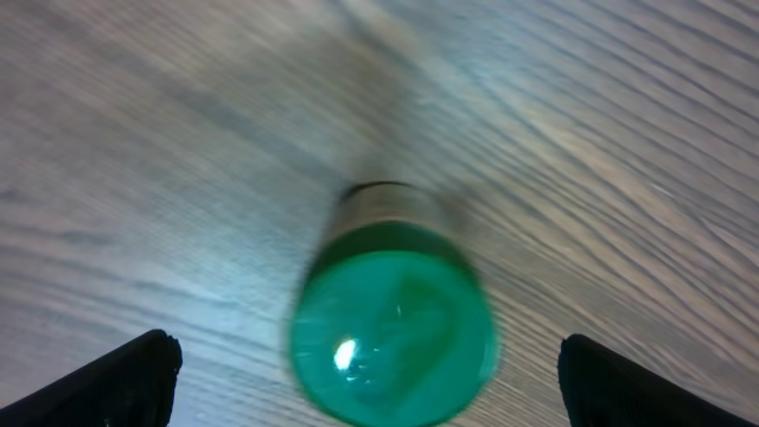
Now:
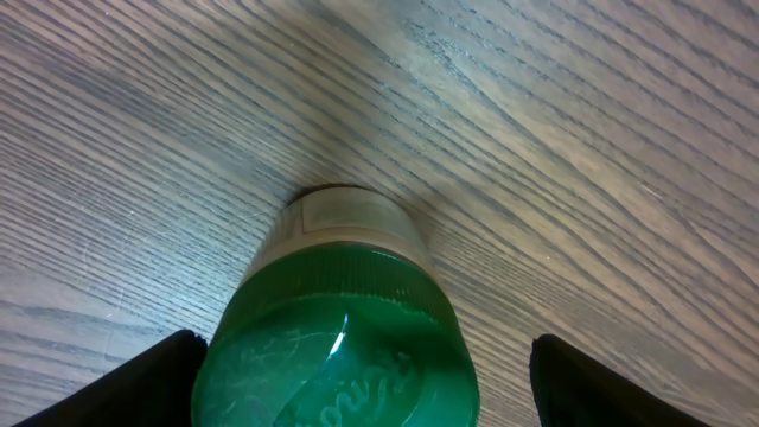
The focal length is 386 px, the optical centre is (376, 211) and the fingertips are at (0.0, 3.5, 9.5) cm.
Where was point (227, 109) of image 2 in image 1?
[296, 122]
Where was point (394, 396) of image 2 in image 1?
[435, 336]
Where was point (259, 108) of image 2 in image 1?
[321, 121]
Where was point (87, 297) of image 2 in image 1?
[176, 276]
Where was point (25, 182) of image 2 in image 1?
[142, 178]
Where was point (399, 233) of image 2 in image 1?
[436, 220]
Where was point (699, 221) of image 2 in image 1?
[710, 218]
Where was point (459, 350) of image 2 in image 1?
[480, 299]
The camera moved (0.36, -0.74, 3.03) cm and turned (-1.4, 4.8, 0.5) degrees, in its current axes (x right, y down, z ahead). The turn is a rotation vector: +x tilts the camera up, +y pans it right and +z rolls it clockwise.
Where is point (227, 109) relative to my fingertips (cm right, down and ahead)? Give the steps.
Same point in image 1: (296, 122)
Lens distortion: small
Without the rotation = (296, 122) rotated by (1.4, -4.8, -0.5) degrees = (260, 111)
Disparity in x = 260 - 227 = 33 px
Pixels from centre = 260 - 376 = -116 px
Depth = (focal length · move right - pixels from centre · move ahead) / disparity = (386 · 0.36 - (-116) · 3.03) / 33 = (138.96 - (-351.48)) / 33 = 490.44 / 33 = 14.9 cm
Right of the camera = (x - centre x) · depth / focal length = (227 - 376) · 14.9 / 386 = -5.8 cm
Down from the camera = (y - centre y) · depth / focal length = (109 - 211) · 14.9 / 386 = -3.9 cm
Offset = (right, down, depth) - fingertips = (-5.8, -3.9, 14.9) - (0.0, 3.5, 9.5) = (-5.8, -7.4, 5.4) cm
Would the fingertips close on that exact spot? no
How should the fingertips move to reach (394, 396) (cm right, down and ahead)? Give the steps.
Same point in image 1: (435, 336)
Lens distortion: small
Without the rotation = (435, 336) rotated by (1.4, -4.8, -0.5) degrees = (403, 324)
Disparity in y = 324 - 396 = -72 px
Pixels from centre = 324 - 211 = 113 px
Depth = (focal length · move down - pixels from centre · move ahead) / disparity = (386 · (-0.74) - 113 · 3.03) / (-72) = (-285.64 - 342.39) / (-72) = -628.03 / (-72) = 8.7 cm
Right of the camera = (x - centre x) · depth / focal length = (394 - 376) · 8.7 / 386 = 0.4 cm
Down from the camera = (y - centre y) · depth / focal length = (396 - 211) · 8.7 / 386 = 4.2 cm
Offset = (right, down, depth) - fingertips = (0.4, 4.2, 8.7) - (0.0, 3.5, 9.5) = (0.4, 0.7, -0.8) cm
Would the fingertips close on that exact spot? yes
